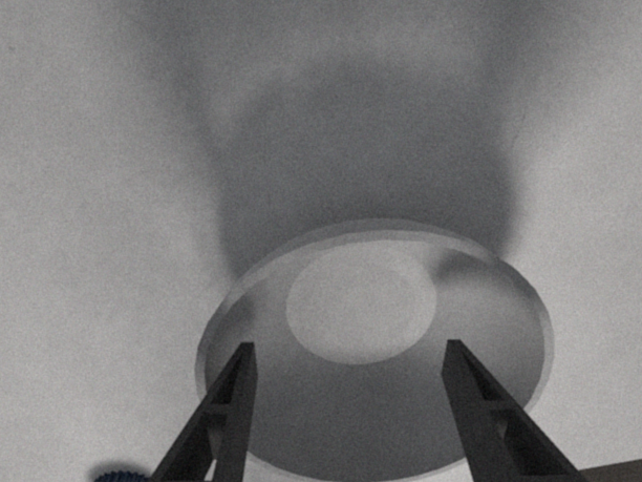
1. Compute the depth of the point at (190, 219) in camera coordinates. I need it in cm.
15.1
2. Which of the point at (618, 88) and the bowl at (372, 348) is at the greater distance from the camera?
bowl at (372, 348)
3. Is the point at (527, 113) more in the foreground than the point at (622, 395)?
Yes
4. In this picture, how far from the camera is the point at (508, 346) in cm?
14.8
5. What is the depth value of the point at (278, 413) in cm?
16.7
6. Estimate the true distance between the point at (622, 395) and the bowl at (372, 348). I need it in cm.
13.5
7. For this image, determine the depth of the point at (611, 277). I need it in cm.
17.0
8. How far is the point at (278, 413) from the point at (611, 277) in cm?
14.7
